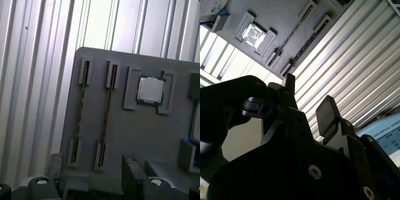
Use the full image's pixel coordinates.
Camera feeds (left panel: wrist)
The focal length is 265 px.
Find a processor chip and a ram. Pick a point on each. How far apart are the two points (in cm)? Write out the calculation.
Processor chip: pixel (150, 89), depth ~ 35.1 cm
Ram: pixel (106, 113), depth ~ 36.0 cm
Gap in the image plane ~ 6.6 cm
Depth gap = 36.0 - 35.1 = 0.9 cm
Total distance = sqrt(gap in the image plane**2 + depth gap**2) = sqrt(6.6**2 + 0.9**2) = 6.7 cm
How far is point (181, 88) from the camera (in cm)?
36.2
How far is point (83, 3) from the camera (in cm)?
36.6
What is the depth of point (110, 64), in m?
0.340
